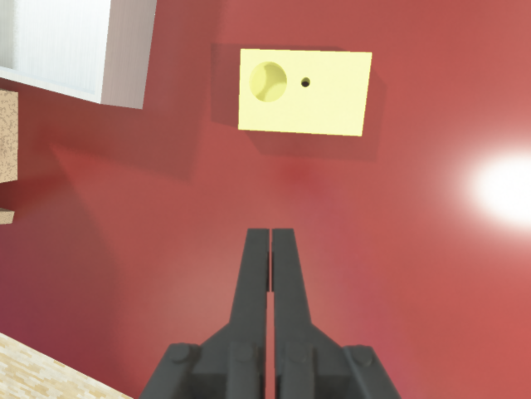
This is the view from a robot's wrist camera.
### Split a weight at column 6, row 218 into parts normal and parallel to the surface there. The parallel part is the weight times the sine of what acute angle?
Roughly 90 deg

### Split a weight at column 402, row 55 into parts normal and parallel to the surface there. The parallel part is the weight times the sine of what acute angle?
Roughly 0 deg

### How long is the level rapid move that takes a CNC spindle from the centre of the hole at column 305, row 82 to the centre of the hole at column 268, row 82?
Roughly 29 mm

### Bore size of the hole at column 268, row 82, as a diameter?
Roughly 30 mm

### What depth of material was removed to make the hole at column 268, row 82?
Roughly 13 mm

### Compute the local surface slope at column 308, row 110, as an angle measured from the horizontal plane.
Roughly 0 deg

